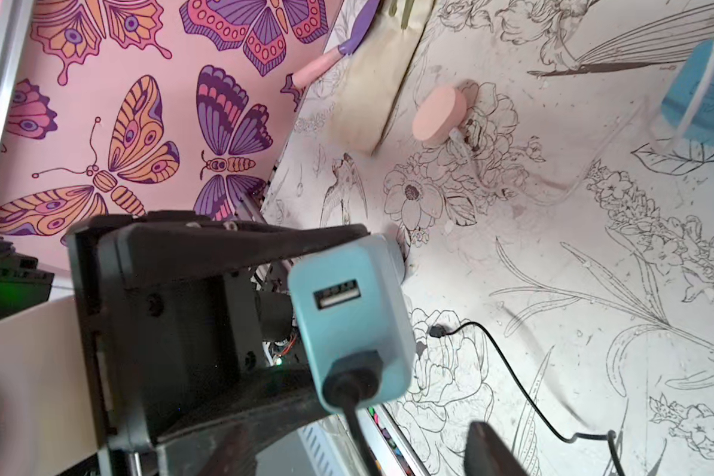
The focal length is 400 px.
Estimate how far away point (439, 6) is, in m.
0.470
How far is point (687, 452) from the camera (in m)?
0.233
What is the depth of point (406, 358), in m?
0.104
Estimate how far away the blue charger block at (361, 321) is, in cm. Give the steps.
True size ≈ 2.9 cm
Opposite edges: (301, 336), (406, 311)
Size in pixels = sqrt((406 - 301)^2 + (336 - 311)^2) = 108 px
Distance = focal length * true size / size in pixels = 400 * 2.9 / 108 = 10.7 cm
